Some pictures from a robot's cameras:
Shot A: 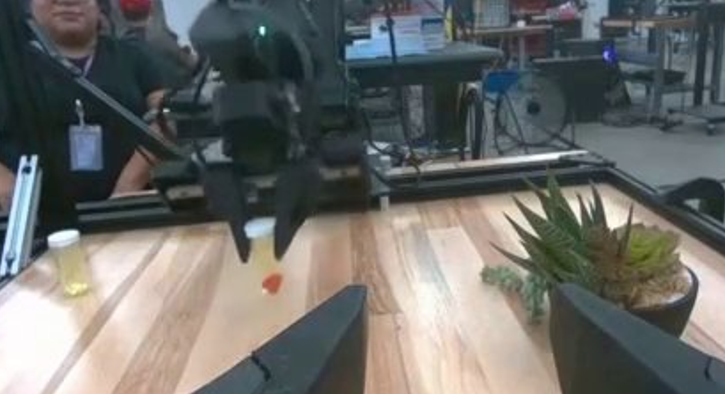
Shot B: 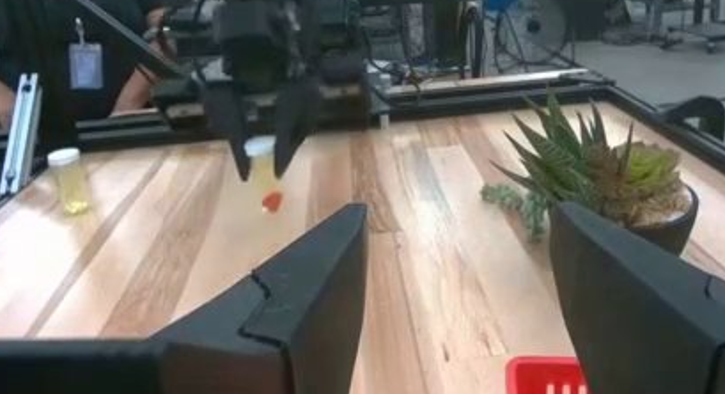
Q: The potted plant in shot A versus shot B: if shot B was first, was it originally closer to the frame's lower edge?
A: no
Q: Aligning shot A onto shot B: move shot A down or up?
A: up
